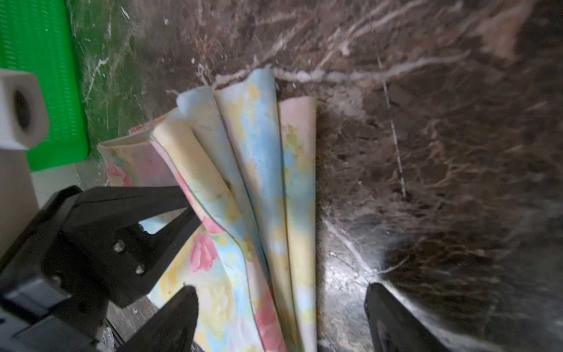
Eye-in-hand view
The nearer to the camera, of the spot at x=520, y=89 and the spot at x=117, y=46, is the spot at x=520, y=89.
The spot at x=367, y=1 sits 9cm from the camera.
The camera sees the spot at x=440, y=36 at a depth of 8cm.
In this image, the depth of the spot at x=74, y=271 is roughly 11cm.
The estimated depth of the spot at x=232, y=256 from the camera is 12cm.
The spot at x=363, y=53 lies at roughly 10cm from the camera.
In the real scene, the spot at x=363, y=53 and the spot at x=520, y=89 are separated by 6cm, point to point.
